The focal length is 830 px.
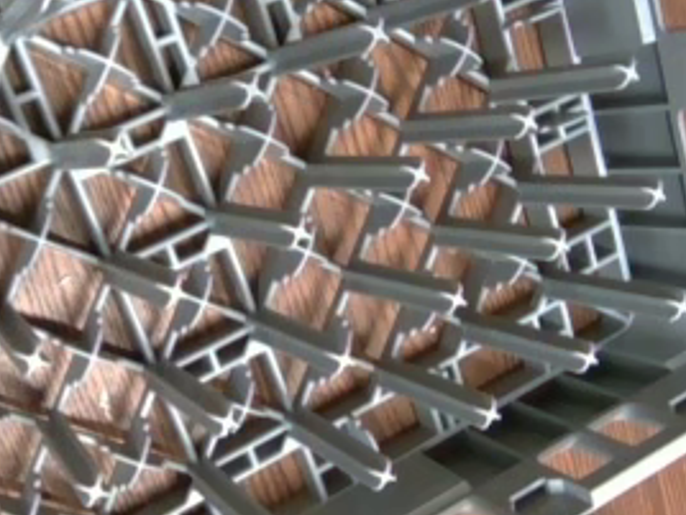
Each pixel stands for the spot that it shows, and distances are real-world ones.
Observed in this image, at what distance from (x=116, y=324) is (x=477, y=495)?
0.18 m

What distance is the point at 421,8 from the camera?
0.40 m

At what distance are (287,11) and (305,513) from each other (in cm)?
23.3

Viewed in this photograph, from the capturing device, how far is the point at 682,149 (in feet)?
1.42

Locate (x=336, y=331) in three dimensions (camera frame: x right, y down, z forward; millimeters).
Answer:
(-4, 36, 404)

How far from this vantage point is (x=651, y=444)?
0.39m

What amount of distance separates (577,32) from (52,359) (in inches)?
11.70

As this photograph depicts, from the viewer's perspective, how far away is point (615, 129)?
456 millimetres

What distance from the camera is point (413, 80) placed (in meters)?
0.41

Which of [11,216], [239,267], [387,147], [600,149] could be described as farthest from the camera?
[600,149]

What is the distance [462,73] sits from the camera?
0.42 metres

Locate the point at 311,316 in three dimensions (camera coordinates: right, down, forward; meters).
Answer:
(-0.017, 0.029, 0.406)

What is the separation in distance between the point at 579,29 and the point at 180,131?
20.8 cm

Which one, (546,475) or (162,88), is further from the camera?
(546,475)

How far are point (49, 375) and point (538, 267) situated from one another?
260 mm

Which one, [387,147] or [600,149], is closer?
[387,147]

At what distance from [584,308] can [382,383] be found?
0.419 ft

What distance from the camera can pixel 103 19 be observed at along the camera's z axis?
1.105 feet

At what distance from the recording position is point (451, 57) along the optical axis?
41.6cm

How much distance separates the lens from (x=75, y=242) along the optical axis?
1.120 ft

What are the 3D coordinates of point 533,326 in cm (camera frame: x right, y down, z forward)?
(9.6, 3.7, 46.1)

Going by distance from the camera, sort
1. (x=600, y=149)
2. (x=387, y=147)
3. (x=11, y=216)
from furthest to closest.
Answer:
(x=600, y=149)
(x=387, y=147)
(x=11, y=216)

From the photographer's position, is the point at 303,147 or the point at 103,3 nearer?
the point at 103,3
